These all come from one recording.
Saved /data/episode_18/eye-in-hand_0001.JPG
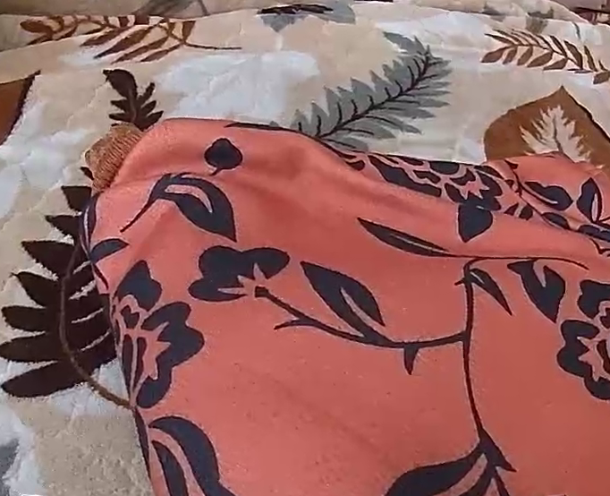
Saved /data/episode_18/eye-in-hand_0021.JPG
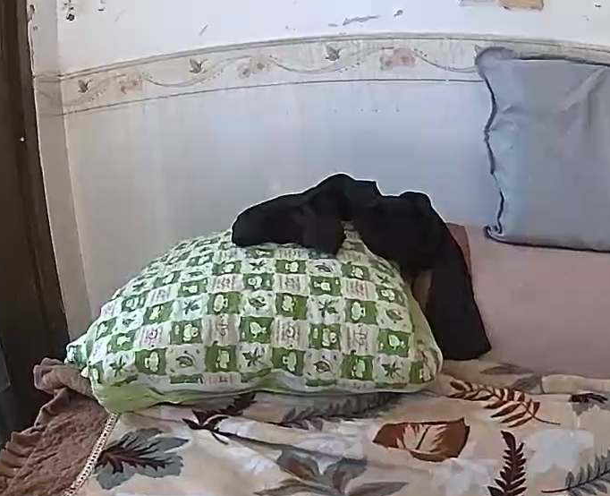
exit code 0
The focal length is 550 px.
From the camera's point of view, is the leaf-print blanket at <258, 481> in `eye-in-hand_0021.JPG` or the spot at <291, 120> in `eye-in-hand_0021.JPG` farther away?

spot at <291, 120> in `eye-in-hand_0021.JPG`

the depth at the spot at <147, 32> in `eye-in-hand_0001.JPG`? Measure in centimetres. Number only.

39.2

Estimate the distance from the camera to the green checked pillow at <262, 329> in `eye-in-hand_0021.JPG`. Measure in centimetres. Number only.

74.9

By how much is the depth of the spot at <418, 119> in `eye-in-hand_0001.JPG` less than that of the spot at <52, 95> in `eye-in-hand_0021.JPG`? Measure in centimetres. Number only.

89.2

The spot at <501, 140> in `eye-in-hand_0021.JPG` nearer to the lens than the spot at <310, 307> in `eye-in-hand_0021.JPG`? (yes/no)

no

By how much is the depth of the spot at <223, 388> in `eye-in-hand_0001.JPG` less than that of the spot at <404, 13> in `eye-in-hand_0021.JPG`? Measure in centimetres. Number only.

94.8

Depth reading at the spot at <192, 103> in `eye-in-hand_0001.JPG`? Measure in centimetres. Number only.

31.5

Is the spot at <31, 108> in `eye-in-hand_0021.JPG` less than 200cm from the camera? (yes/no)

yes

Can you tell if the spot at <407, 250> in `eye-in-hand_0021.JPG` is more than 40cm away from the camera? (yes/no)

yes

